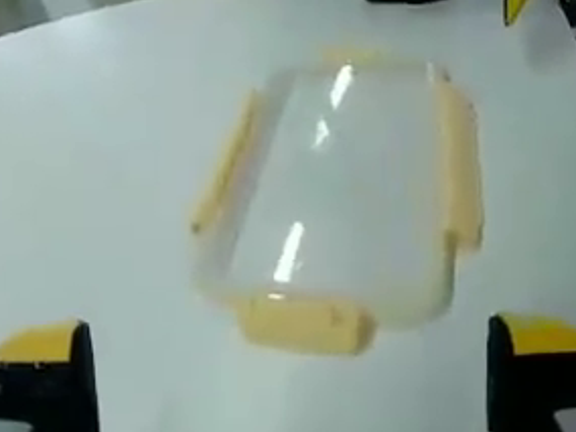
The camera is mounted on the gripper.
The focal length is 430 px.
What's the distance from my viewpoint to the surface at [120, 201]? It's about 30.1 cm away.
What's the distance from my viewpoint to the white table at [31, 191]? It's about 34.0 cm away.
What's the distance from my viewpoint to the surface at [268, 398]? It's about 19.5 cm away.
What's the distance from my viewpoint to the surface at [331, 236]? It's about 23.8 cm away.
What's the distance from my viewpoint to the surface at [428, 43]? It's about 31.9 cm away.
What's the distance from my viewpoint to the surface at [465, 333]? It's about 18.7 cm away.
